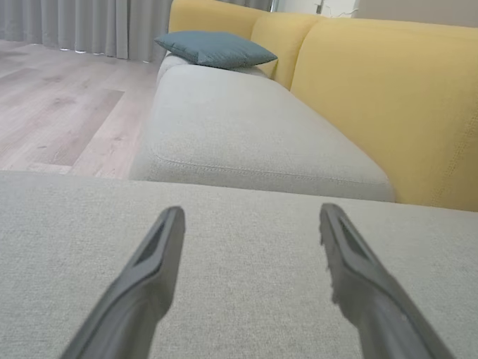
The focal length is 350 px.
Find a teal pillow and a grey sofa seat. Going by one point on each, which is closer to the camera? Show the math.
Teal pillow: at (217, 49), depth ≈ 163.9 cm
Grey sofa seat: at (236, 136), depth ≈ 72.6 cm
Comparison: 72.6 < 163.9
Closer to the camera: grey sofa seat
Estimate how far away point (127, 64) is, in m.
3.178
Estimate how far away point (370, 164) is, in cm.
79.6
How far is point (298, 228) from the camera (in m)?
0.407
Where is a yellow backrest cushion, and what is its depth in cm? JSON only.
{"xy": [457, 101], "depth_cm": 66.6}
